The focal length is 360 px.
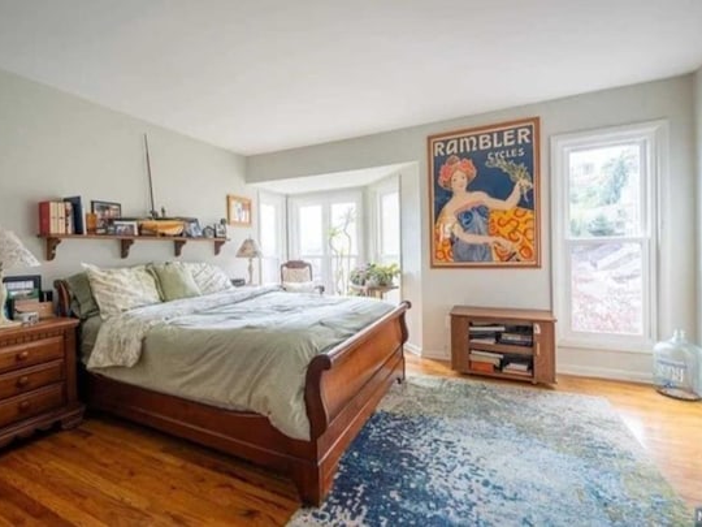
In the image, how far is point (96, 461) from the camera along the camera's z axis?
1966mm

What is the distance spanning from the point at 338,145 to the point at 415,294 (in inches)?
76.9

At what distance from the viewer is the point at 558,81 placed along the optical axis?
297 centimetres

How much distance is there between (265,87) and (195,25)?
0.84 meters

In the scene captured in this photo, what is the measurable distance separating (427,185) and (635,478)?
278 centimetres

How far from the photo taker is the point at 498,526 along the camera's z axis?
1540mm

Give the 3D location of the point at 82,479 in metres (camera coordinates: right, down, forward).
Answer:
(-1.42, 1.14, 1.80)

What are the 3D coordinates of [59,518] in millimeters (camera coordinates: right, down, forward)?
(-1314, 1146, 1526)

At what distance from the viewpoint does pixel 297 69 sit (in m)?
2.54

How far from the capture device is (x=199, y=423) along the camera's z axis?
6.56 feet

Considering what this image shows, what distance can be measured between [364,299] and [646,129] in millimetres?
2721

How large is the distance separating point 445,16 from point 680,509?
2.65 meters

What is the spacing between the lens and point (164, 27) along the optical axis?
200cm

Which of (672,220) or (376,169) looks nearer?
(672,220)

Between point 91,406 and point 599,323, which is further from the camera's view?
point 599,323

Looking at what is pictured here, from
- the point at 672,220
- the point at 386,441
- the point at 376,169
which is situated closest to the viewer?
the point at 386,441

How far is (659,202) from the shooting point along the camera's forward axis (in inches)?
123

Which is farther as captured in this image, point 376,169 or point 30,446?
point 376,169

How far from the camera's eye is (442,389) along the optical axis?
3.01m

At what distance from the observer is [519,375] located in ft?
10.4

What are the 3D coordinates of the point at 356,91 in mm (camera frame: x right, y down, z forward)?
(39, -1410, 2950)

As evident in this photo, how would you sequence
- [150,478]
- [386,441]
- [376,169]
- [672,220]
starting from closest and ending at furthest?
[150,478] < [386,441] < [672,220] < [376,169]

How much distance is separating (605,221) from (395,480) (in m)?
2.91
